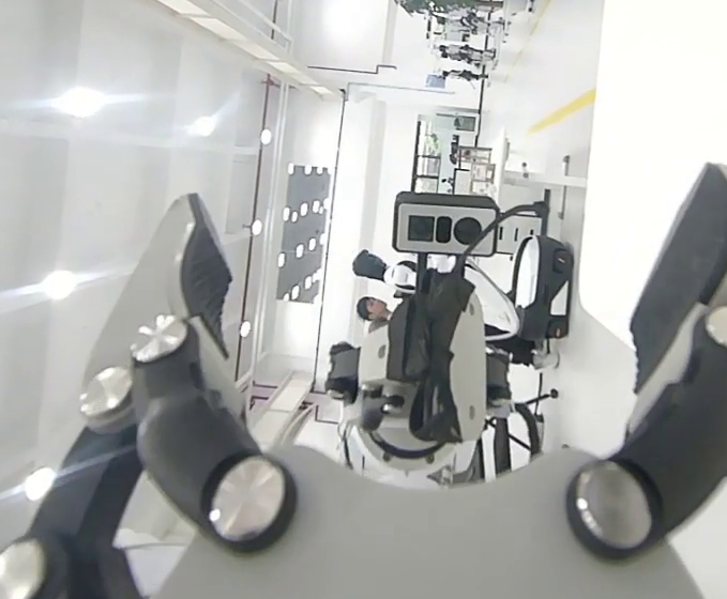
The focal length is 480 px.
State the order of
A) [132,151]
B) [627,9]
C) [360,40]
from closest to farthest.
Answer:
[627,9], [132,151], [360,40]

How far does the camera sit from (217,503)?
0.07 meters

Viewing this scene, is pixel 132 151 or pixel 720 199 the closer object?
pixel 720 199

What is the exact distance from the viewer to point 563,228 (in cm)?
334.7

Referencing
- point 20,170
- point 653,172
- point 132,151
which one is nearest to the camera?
point 653,172

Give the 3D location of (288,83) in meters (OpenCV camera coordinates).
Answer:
(-1.335, -3.765, 7.948)

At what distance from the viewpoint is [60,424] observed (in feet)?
19.89

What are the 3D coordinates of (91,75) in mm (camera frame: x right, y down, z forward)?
(-3013, -2514, 5308)

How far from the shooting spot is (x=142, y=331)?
0.10m

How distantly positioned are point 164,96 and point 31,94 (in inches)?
64.14

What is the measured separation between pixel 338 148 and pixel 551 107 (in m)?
4.80

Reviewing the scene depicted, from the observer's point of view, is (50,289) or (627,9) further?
(50,289)

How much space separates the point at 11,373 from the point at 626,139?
6.19m

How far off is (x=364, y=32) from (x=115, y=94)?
3.75m

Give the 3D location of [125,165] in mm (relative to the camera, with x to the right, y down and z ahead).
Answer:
(-2831, -1672, 5983)

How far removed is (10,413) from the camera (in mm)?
5620

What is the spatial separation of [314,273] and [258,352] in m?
1.55

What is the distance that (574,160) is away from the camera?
3.09 metres

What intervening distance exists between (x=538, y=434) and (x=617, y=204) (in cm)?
356.1

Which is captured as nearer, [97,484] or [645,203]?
[97,484]

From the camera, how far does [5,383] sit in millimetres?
5474

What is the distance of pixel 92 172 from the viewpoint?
561.8cm

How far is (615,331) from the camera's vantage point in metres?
0.57
